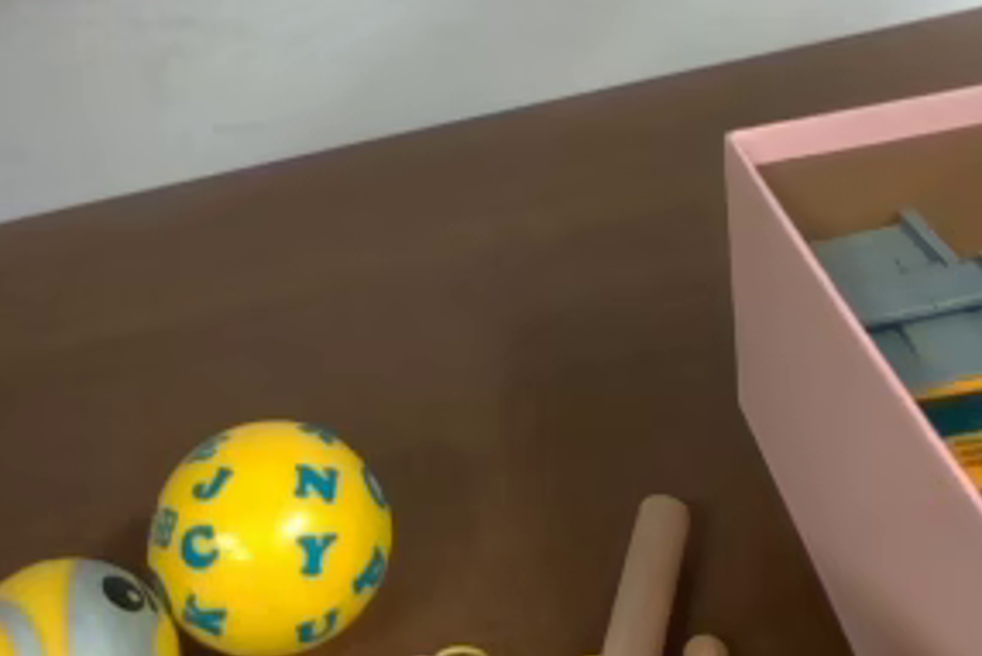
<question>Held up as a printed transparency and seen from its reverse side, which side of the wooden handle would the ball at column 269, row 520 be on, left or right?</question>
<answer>right</answer>
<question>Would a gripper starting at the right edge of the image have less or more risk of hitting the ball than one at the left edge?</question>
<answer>less</answer>
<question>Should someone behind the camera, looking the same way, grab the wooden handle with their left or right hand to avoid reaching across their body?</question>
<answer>right</answer>
